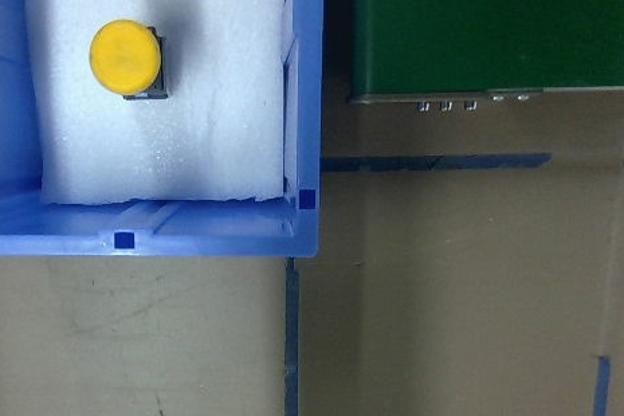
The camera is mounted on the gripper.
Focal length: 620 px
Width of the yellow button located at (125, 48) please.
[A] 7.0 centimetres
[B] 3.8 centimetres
[B]
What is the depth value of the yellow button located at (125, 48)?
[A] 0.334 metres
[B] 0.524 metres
[A]
